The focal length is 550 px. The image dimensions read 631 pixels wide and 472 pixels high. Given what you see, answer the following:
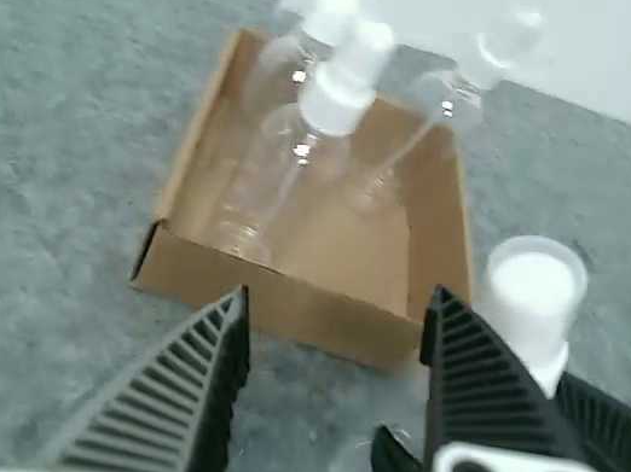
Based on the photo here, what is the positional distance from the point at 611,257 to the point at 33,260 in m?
0.358

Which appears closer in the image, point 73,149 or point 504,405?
point 504,405

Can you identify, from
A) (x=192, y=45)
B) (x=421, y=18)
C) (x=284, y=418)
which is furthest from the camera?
(x=421, y=18)

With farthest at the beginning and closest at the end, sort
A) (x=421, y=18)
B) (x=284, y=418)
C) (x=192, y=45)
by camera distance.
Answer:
(x=421, y=18)
(x=192, y=45)
(x=284, y=418)

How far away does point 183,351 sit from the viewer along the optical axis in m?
0.104

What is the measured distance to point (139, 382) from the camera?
95mm

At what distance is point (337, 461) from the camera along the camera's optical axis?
0.749ft

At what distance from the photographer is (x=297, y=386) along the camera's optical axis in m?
0.234

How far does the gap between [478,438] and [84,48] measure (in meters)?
0.311

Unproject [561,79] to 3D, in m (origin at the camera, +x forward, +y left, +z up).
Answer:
(0.554, -0.246, 0.157)

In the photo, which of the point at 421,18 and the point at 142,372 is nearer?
the point at 142,372

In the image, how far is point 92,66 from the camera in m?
0.308

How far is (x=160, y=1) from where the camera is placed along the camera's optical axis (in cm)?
35.8

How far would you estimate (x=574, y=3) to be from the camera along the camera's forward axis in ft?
1.597

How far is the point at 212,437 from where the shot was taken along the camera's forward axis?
0.093 meters

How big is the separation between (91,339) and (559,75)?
509 mm

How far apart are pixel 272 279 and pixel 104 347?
73mm

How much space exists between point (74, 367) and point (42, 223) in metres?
0.067

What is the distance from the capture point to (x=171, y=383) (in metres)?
0.095

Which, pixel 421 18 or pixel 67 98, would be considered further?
pixel 421 18

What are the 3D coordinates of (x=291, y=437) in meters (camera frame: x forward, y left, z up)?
(0.222, 0.009, -0.081)

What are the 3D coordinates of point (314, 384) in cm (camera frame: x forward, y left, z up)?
(23.9, 0.0, -6.4)
